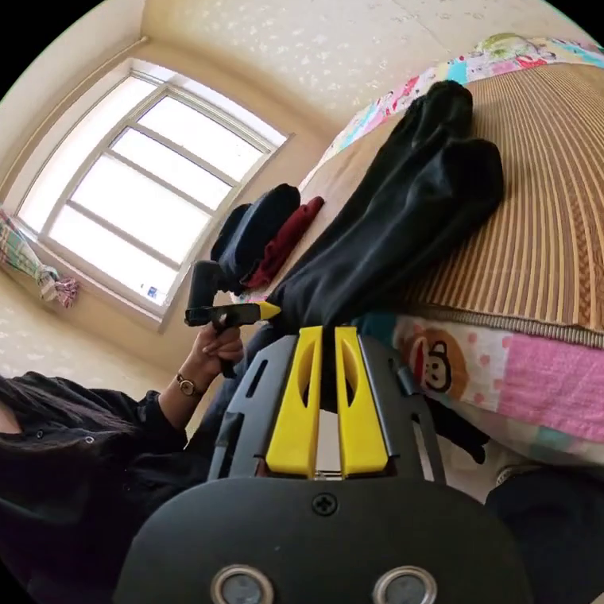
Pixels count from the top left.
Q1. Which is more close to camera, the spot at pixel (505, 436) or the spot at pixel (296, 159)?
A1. The spot at pixel (505, 436).

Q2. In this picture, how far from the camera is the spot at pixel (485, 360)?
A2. 0.12 m.

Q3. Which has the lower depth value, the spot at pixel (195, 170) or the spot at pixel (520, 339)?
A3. The spot at pixel (520, 339).

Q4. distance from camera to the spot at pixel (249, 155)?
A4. 1.76 m.

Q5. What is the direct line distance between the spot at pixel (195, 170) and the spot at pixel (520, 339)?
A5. 2.14 m.

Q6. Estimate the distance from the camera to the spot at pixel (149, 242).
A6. 1.54 m.

